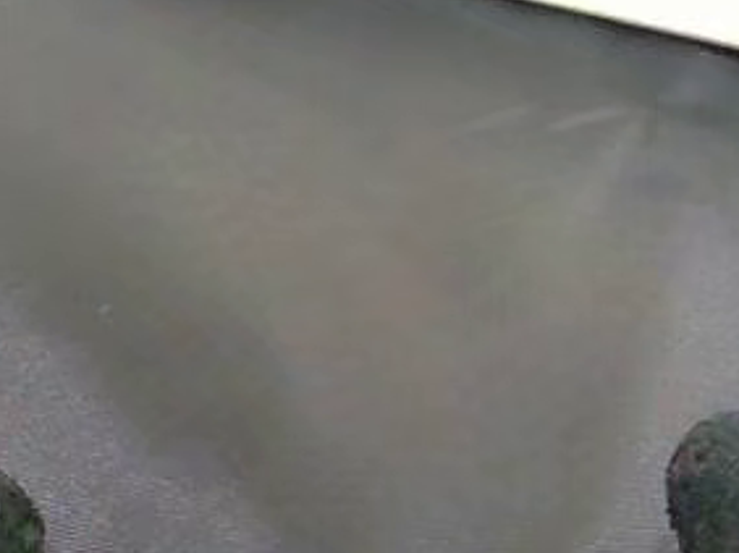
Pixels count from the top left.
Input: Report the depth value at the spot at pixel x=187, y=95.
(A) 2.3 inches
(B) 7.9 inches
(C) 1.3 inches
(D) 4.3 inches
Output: B
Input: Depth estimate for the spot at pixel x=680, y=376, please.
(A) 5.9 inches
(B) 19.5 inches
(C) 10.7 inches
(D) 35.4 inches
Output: A
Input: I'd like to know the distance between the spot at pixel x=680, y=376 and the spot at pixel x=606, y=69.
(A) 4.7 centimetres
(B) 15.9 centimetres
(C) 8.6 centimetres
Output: C
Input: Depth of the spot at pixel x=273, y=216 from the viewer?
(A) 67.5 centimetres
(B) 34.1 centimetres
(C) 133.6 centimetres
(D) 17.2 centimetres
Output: D
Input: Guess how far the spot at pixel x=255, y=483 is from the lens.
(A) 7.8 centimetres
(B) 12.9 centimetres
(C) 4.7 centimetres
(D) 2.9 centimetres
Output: B
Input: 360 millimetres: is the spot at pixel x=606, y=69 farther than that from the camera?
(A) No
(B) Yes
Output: A
